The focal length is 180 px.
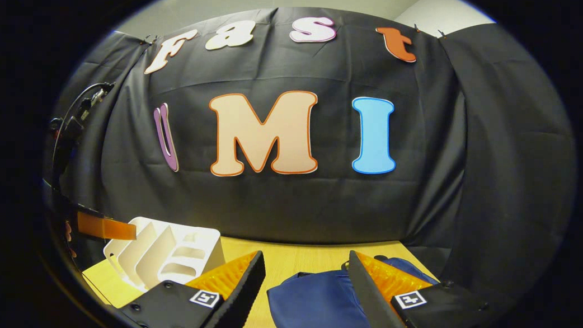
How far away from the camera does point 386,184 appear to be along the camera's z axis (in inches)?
21.41

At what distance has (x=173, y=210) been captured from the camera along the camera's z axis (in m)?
0.599

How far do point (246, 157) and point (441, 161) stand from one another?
735 mm

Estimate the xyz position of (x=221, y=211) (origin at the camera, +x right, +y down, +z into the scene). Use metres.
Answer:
(-0.256, 0.188, 0.585)

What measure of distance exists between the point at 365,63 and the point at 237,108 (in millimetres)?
493

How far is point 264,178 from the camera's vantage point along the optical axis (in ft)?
1.845

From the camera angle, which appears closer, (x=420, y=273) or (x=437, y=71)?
(x=420, y=273)

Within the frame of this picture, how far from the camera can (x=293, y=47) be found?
53.5 cm

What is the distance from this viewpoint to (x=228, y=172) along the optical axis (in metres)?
0.556

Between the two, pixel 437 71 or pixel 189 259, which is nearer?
pixel 189 259

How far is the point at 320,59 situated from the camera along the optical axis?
0.531m

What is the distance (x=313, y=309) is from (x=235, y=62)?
84.9 centimetres

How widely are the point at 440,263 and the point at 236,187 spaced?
1008mm

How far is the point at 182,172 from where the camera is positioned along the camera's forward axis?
579 millimetres

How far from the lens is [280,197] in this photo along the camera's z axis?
1.867ft

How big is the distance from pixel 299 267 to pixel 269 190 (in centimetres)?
29.8

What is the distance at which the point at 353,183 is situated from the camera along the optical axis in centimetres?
55.0

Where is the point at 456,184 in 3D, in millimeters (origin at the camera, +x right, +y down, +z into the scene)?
(714, 83, 519)

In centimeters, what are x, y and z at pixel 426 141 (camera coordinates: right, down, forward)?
(50.0, -10.8, 52.7)

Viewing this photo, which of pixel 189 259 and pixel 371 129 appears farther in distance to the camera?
pixel 371 129

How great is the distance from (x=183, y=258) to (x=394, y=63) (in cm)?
99.0
